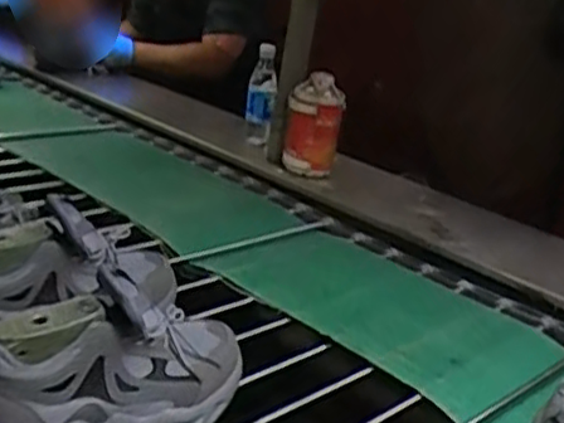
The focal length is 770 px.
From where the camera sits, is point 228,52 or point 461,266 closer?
point 461,266

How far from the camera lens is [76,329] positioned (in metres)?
0.688

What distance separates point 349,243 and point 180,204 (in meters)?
0.351

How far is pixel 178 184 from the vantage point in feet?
4.980

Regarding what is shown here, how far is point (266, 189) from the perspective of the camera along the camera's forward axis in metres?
1.462

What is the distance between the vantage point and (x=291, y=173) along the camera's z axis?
141.9 cm

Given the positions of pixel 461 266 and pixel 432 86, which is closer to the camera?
pixel 461 266

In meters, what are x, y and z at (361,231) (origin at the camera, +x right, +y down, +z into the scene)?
(0.142, 0.035, 1.376)

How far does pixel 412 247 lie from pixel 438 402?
1.404ft

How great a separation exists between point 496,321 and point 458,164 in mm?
661

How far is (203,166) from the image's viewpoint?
1.550m

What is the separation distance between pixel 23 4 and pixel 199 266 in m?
1.578

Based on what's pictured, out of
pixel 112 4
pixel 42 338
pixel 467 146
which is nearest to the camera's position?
pixel 42 338

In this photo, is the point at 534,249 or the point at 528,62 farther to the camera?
the point at 528,62

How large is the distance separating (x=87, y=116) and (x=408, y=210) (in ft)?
2.627

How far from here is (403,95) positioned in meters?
1.576

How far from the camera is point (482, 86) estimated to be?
1.556 meters

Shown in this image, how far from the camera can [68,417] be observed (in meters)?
0.698

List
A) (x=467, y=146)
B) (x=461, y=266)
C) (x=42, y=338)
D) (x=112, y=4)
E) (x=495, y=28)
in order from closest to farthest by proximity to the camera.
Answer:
(x=42, y=338) → (x=461, y=266) → (x=495, y=28) → (x=467, y=146) → (x=112, y=4)

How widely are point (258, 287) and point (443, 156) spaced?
721mm

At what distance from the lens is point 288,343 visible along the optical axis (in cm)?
98.5

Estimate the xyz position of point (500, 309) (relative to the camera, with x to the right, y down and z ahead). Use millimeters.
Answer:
(327, 146, 1157)

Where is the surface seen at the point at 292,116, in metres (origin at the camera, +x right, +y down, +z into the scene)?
(0.020, -0.178, 1.446)
